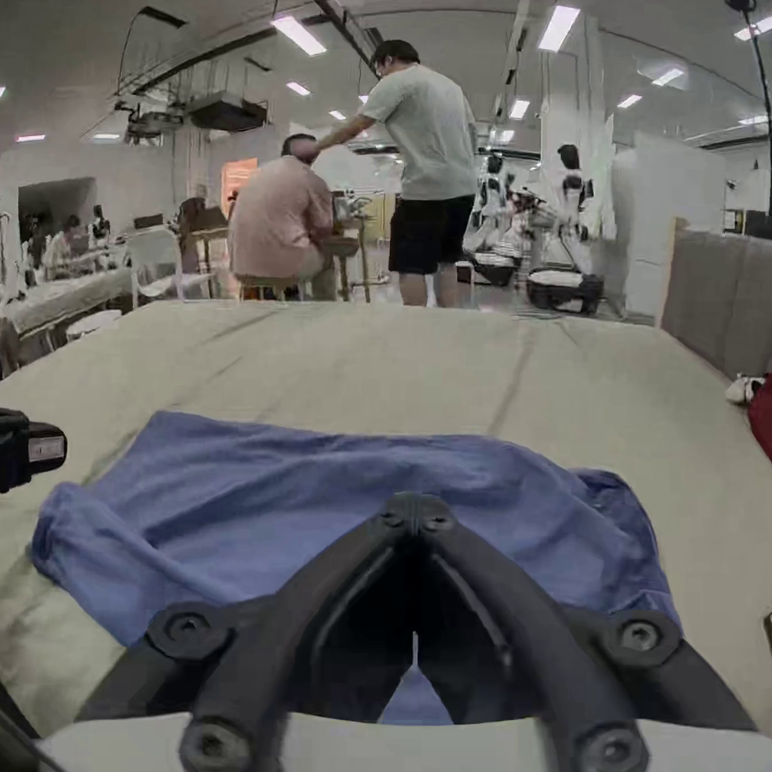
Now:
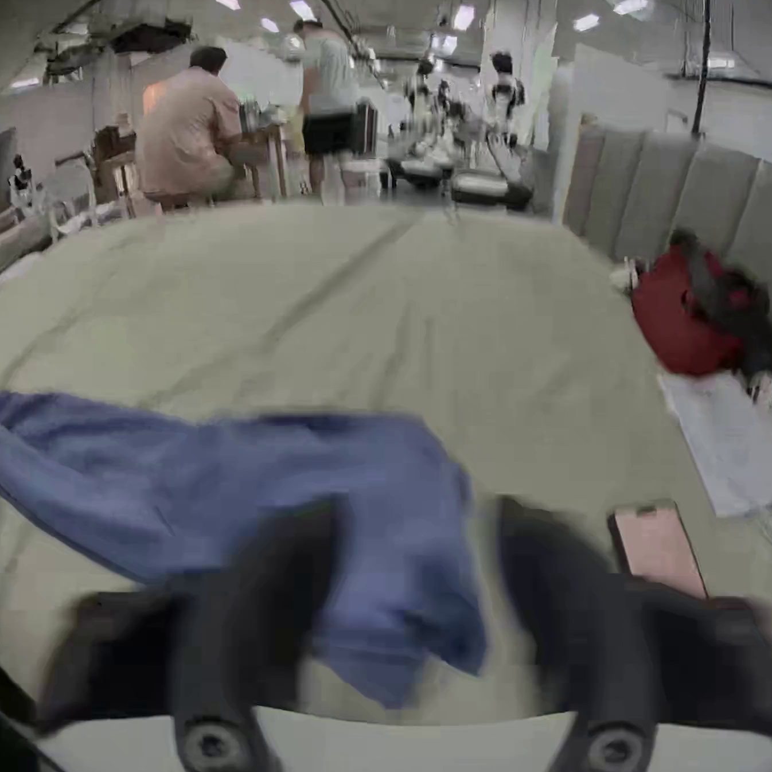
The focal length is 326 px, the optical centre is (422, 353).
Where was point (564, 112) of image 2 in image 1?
[630, 201]
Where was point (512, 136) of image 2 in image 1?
[583, 229]
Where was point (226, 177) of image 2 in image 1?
[318, 267]
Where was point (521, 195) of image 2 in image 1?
[594, 286]
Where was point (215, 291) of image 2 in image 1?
[370, 418]
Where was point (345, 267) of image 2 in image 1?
[501, 397]
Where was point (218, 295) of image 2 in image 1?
[375, 423]
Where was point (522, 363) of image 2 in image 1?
[689, 500]
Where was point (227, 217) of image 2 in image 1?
[341, 318]
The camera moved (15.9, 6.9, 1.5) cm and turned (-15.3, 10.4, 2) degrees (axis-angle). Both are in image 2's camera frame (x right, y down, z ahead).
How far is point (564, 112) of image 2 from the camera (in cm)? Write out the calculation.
Same point in image 1: (630, 201)
Lens distortion: too large to triangulate
Estimated depth ≈ 222.7 cm
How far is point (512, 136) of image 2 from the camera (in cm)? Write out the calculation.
Same point in image 1: (583, 229)
Lens distortion: too large to triangulate
Estimated depth ≈ 239.4 cm
